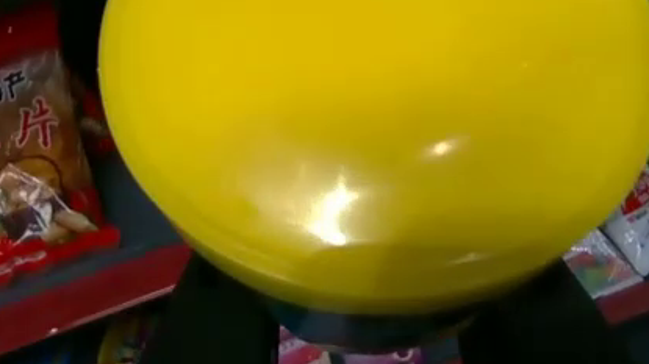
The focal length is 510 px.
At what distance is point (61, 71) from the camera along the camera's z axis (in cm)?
49.3

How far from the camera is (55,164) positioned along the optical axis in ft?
1.452

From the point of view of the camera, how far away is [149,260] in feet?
1.368

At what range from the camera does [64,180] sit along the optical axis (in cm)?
44.1

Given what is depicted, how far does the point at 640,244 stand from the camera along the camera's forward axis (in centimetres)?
74.6

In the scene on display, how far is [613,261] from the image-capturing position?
739 mm

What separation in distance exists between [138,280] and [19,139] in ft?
0.545

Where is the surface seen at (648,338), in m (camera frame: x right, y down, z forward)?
(0.645, 0.310, 1.039)

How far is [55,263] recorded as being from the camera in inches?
17.09

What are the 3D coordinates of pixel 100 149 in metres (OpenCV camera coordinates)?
(-0.234, -0.034, 0.533)

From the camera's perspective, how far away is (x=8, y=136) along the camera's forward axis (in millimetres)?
444

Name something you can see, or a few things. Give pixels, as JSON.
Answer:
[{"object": "yellow-lidded can", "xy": [379, 83]}]

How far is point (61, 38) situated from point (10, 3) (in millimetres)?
73

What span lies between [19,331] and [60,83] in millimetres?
226

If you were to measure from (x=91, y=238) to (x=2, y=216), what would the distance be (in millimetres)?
80
